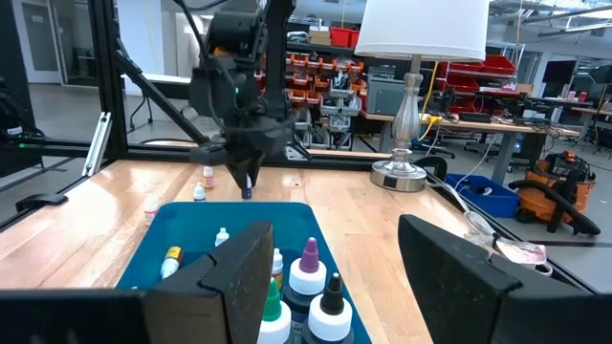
Let me know the depth of the point at (169, 53).
Looks like 4.42 m.
Estimate depth: the bottle @ (247, 189).
About 0.55 m.
what is distance between the bottle @ (247, 189) and the point at (169, 53)
Roughly 4.63 m in a straight line.
The point at (340, 138) is less than 5.2 m from camera, true? Yes or no?
yes
How far from the point at (559, 178) is the point at (140, 282)?
Somewhere around 2.92 m.
